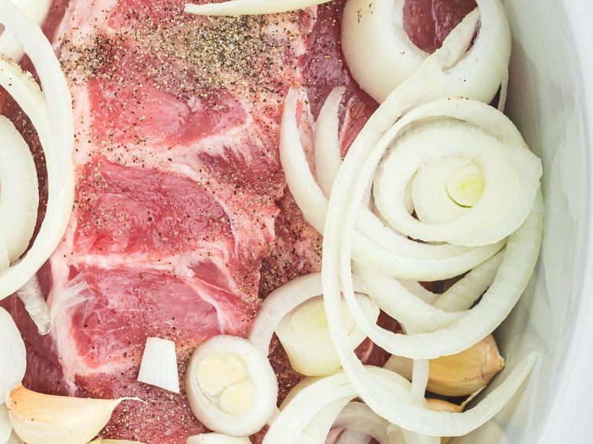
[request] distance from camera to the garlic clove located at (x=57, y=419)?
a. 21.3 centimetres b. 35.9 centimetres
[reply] b
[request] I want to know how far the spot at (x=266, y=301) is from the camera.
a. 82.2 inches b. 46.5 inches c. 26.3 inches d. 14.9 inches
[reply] d
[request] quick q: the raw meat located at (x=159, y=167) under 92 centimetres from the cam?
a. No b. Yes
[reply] b
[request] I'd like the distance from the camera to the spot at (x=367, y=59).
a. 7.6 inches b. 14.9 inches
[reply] b
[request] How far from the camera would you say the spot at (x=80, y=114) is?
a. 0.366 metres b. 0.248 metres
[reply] a
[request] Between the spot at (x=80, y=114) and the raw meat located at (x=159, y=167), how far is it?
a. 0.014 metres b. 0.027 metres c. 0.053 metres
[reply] b
